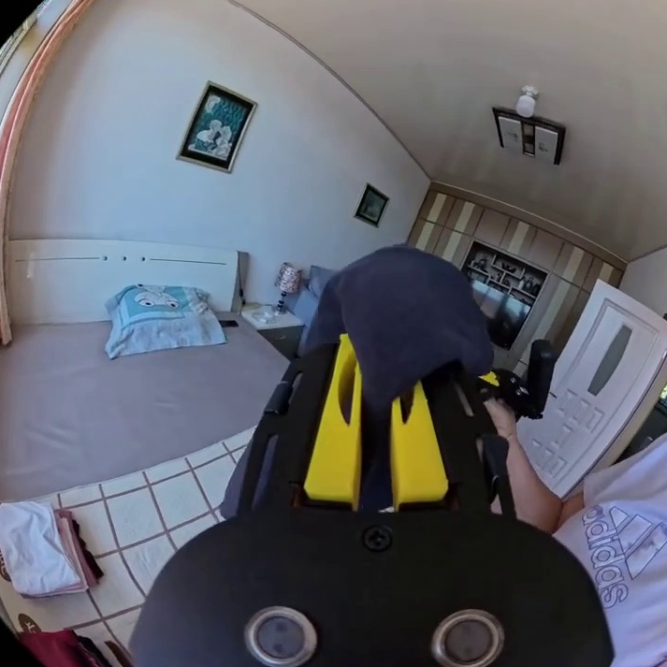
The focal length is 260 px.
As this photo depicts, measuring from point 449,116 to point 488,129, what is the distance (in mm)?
394

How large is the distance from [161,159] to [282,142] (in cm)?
101.4

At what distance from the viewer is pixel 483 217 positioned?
10.950ft

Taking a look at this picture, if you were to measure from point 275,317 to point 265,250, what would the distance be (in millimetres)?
668

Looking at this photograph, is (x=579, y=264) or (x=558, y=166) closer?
(x=558, y=166)

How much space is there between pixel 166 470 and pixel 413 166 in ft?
13.514

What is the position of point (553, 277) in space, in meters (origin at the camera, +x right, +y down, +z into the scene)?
(3.102, -0.825, 2.834)

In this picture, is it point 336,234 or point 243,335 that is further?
point 336,234

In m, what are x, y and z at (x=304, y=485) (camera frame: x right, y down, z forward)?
(-0.009, 0.041, 0.064)

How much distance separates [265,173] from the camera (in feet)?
6.443

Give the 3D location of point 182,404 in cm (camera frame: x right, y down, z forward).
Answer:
(-74.9, 34.2, 116.0)

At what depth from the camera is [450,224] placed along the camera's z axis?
363.8 centimetres

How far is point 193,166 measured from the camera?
1.548 meters

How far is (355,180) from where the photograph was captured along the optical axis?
266.0 cm

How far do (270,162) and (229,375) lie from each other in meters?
1.747

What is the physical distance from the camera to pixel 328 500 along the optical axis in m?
0.061

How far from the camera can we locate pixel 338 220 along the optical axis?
2806 millimetres

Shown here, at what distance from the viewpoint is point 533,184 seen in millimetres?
2135

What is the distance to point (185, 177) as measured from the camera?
155.1 cm

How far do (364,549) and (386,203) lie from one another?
3.692 m
